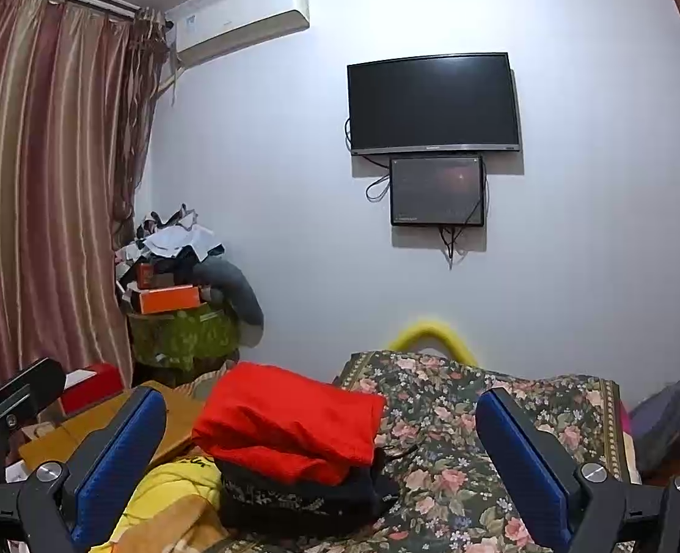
Quick one: depth of point (296, 120)?
=> ~1.71 metres
Quick one: depth of point (151, 153)?
=> ~2.08 metres
Quick one: depth of point (327, 222)?
=> ~1.74 metres
Quick one: depth of point (241, 41)?
=> ~1.73 metres
Quick one: depth of point (404, 133)?
=> ~1.48 metres
Quick one: depth of point (353, 91)?
=> ~1.53 metres
Say the depth of point (305, 95).
=> ~1.68 metres
How far does point (404, 133) sit from point (327, 222)?
=> ~0.54 metres
